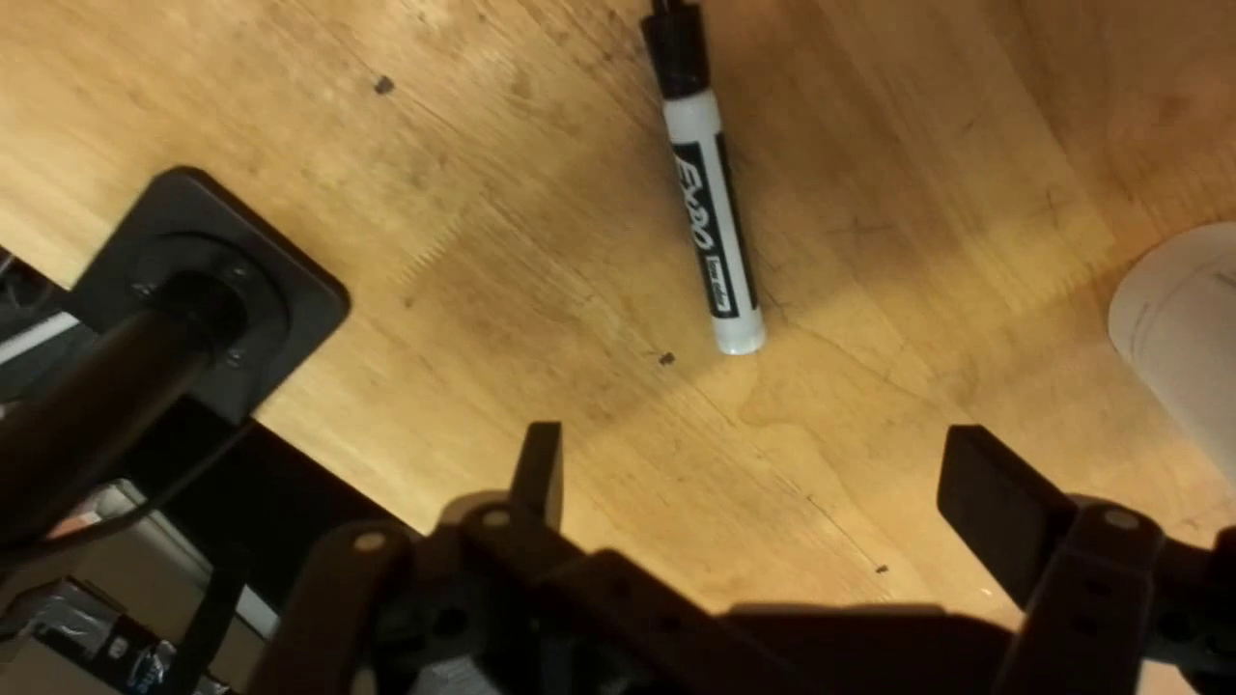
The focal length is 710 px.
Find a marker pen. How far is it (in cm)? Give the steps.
Location: (710, 213)
Edges: (679, 181), (728, 171)
Size in the image = sqrt((728 - 679)^2 + (181 - 171)^2) = 50 px
Physical size: about 1.6 cm
Distance = focal length * physical size / size in the image = 710 * 1.6 / 50 = 22.7 cm
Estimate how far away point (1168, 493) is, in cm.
31.4
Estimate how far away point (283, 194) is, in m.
0.248
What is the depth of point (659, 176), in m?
0.242
